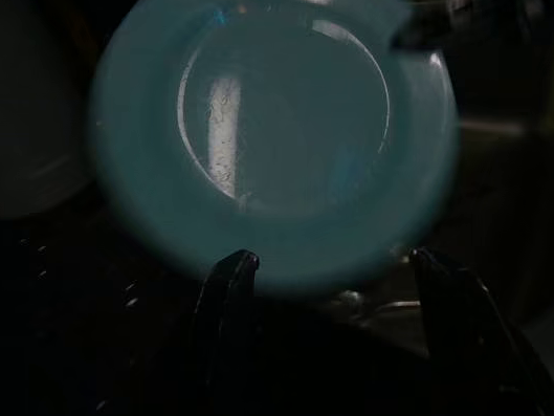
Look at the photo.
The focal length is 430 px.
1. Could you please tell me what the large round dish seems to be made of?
It seems to be made of a smooth, shiny material, possibly plastic or glazed ceramic.
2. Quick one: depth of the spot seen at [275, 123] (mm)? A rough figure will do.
approx. 228 mm
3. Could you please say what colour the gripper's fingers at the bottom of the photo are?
The gripper's fingers look black.
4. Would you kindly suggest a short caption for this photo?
A round dish in dim light
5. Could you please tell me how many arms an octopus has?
An octopus has eight arms.
